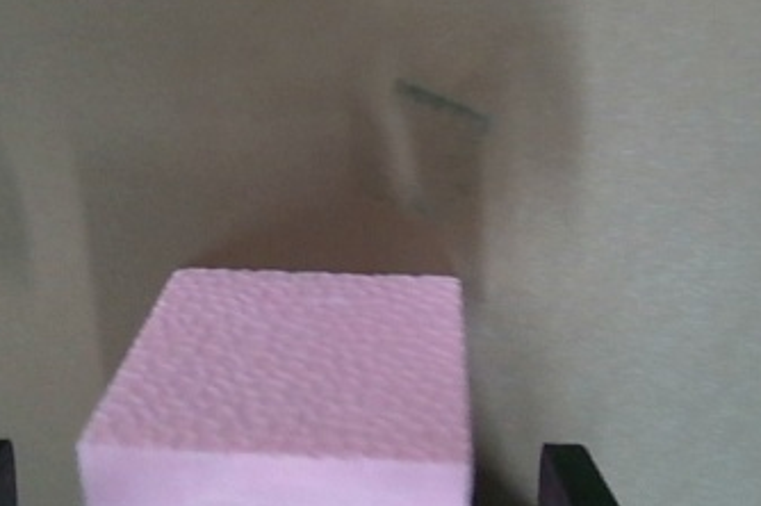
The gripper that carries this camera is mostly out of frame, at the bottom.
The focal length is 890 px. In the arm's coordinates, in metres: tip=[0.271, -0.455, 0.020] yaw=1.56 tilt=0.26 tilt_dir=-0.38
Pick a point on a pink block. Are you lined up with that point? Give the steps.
Pink block: at (279, 504)
Spot straight below the gripper: (277, 494)
Error right in the image: about 0.007 m
Error up in the image: about 0.023 m
Image right, in the arm's axes = (cos(yaw), sin(yaw)) = (cos(1.56), sin(1.56)) = (0.011, 1.000)
Image up, in the arm's axes = (-sin(yaw), cos(yaw)) = (-1.000, 0.011)
Move = error right * image right + error up * image up = 0.007 * (0.011, 1.000) + 0.023 * (-1.000, 0.011) = (-0.023, 0.007) m
New position = tip + move = (0.271, -0.455) + (-0.023, 0.007) = (0.248, -0.448) m
Length of the move = sqrt((-0.023)^2 + 0.007^2) = 0.024 m
Lined up (within 0.02 m)? 0.024 >= 0.02, so no
